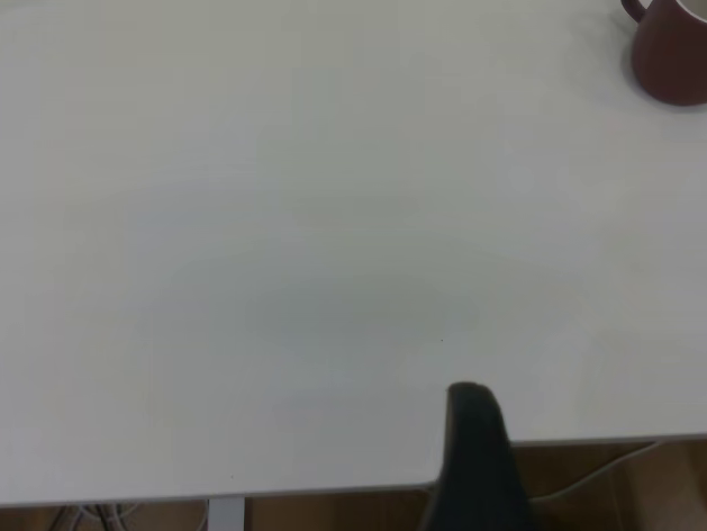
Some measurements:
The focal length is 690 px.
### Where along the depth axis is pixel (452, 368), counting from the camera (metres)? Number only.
0.479

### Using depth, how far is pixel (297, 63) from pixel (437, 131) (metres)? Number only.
0.135

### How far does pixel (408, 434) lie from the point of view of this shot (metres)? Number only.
0.460

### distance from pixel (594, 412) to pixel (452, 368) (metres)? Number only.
0.098

